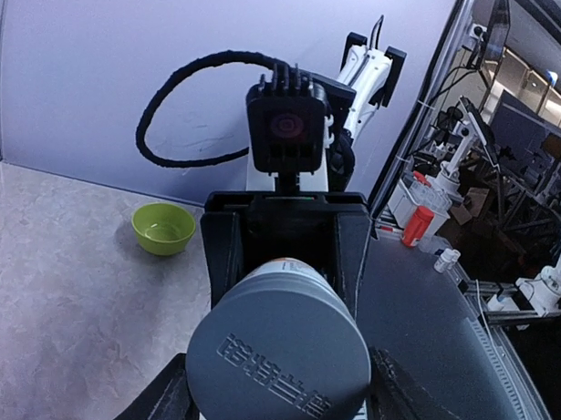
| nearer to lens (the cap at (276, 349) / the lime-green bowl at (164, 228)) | The cap. |
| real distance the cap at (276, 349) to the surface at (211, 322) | 1.8 cm. |
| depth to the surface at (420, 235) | 81.0 cm. |
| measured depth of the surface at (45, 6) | 46.7 cm. |
